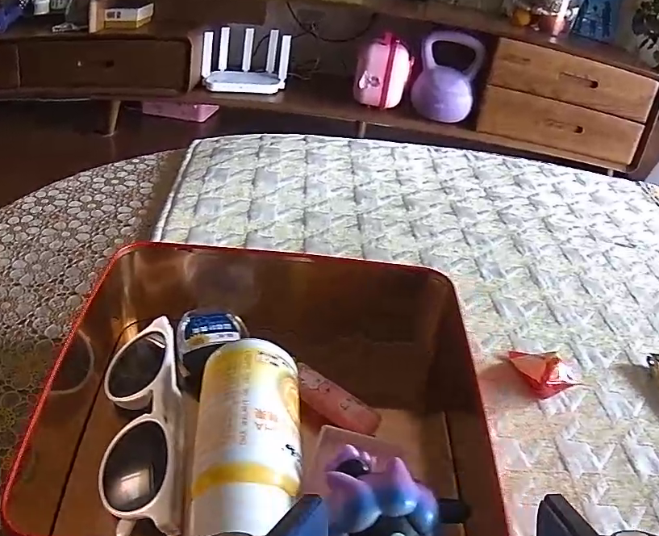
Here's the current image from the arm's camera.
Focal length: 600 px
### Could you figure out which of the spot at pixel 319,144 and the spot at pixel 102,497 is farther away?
the spot at pixel 319,144

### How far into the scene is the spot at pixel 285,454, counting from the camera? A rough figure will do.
23 cm

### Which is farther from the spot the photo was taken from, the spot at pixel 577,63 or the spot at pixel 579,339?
the spot at pixel 577,63

